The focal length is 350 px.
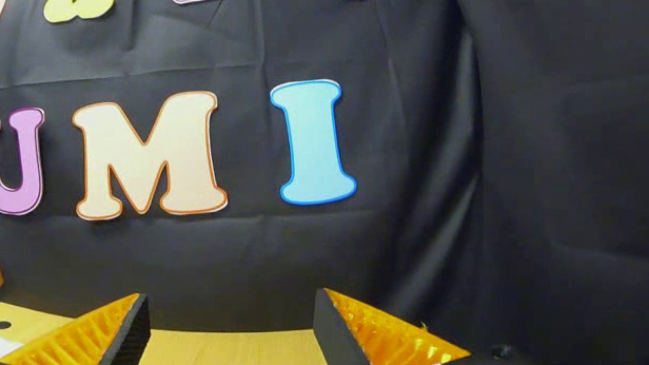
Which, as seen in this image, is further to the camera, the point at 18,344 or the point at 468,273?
the point at 468,273

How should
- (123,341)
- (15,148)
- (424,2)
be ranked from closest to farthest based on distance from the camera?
(123,341)
(15,148)
(424,2)

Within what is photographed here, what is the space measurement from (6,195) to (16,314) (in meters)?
0.411

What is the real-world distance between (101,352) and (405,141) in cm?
75.0

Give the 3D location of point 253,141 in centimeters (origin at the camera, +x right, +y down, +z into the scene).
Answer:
(-15.6, -10.2, 72.7)

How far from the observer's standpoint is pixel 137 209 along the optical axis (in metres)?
0.674

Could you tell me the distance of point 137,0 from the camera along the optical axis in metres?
0.668

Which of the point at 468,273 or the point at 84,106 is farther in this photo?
the point at 468,273

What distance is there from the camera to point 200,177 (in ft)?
2.310

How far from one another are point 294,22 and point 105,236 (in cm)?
75.1

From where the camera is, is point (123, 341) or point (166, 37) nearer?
point (123, 341)

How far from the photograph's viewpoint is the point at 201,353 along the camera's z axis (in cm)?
61.2

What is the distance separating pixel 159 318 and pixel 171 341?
0.256ft

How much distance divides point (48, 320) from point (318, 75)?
1021 millimetres

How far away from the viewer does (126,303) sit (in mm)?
120

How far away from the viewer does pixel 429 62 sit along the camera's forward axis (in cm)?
76.6

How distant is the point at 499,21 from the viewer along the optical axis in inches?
26.35

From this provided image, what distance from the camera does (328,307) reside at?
0.141 metres

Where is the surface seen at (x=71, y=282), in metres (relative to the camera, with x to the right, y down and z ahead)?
(-0.615, 0.310, 0.642)

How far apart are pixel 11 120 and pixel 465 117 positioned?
118.2cm

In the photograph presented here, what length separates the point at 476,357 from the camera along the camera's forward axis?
3.35 inches

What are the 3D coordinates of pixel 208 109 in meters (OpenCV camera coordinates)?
(-0.256, -0.187, 0.705)

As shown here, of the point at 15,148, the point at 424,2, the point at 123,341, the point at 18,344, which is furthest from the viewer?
the point at 424,2
